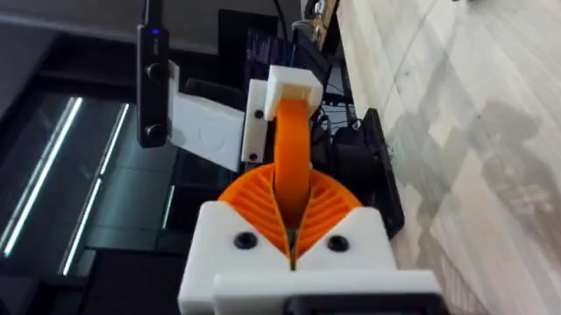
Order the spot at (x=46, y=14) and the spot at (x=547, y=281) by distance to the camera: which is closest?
The spot at (x=547, y=281)
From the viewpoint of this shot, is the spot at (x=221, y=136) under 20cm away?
No
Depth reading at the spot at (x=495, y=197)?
24cm
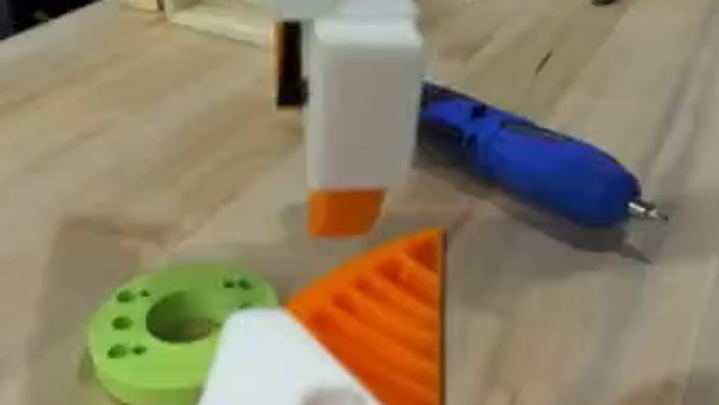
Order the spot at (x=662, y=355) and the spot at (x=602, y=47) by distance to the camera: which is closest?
The spot at (x=662, y=355)
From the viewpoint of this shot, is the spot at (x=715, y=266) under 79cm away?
Yes
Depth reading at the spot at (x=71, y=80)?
65cm
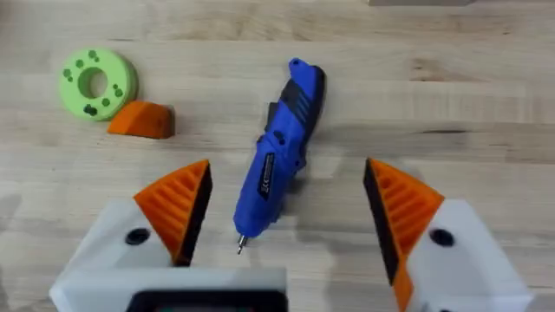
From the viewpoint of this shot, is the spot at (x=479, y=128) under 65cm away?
Yes
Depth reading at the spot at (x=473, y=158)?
36cm
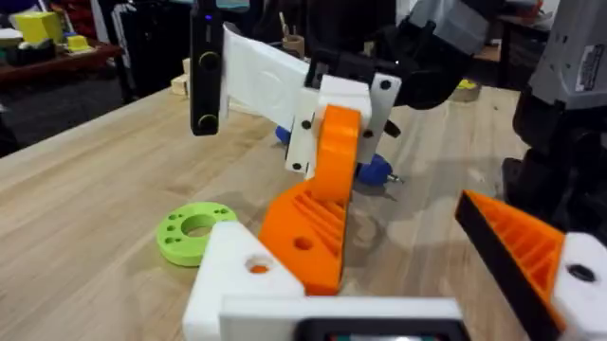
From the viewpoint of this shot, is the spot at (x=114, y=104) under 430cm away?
Yes
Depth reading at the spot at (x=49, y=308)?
31cm
